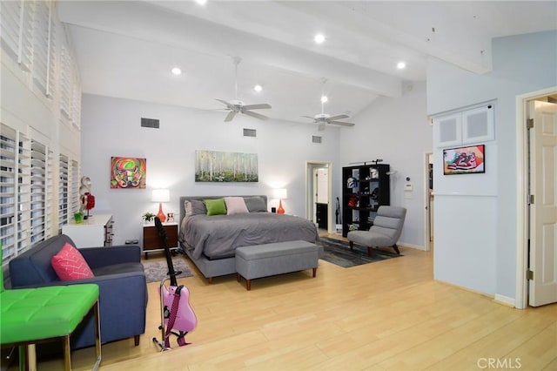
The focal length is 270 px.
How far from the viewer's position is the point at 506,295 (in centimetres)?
290

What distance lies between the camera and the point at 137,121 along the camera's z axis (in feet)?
18.3

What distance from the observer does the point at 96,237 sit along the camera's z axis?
10.8 ft

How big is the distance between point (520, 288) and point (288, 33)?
3.91 meters

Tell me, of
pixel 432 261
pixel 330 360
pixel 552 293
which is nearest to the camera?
pixel 330 360

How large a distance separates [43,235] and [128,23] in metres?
2.62

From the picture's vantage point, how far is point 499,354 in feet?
6.56

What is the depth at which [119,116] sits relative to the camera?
5.42 m

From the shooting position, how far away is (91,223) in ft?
11.4

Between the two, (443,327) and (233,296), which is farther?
(233,296)

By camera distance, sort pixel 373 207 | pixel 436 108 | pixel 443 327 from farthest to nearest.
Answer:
pixel 373 207 → pixel 436 108 → pixel 443 327

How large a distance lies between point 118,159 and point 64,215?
6.85 ft

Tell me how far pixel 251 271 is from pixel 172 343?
1.34 meters

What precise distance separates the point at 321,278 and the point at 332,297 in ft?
2.35

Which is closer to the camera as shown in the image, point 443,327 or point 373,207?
point 443,327

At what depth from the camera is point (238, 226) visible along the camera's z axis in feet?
13.2

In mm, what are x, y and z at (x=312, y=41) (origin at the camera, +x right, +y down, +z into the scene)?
(473, -1984, 3719)

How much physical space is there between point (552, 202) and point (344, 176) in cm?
467

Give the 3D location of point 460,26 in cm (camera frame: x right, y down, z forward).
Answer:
(183, -160, 271)

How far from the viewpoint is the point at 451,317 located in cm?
258

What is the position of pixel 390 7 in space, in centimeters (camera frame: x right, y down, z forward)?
(95, -152, 230)

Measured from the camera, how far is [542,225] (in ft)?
9.33

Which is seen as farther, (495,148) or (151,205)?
(151,205)
